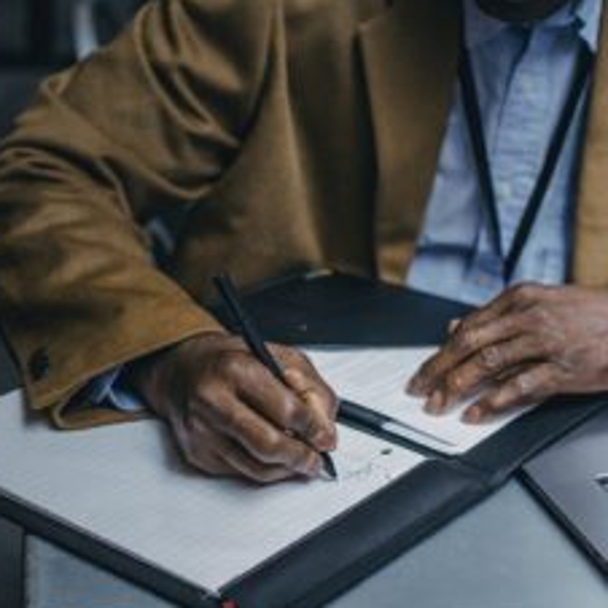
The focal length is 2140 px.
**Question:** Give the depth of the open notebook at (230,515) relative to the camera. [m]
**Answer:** Roughly 1.241 meters.

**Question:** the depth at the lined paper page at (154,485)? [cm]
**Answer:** Looks like 126.5 centimeters.

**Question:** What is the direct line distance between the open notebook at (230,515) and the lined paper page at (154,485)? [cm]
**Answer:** Approximately 5.5 centimeters.

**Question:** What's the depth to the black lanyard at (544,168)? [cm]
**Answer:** Roughly 160.5 centimeters from the viewpoint.

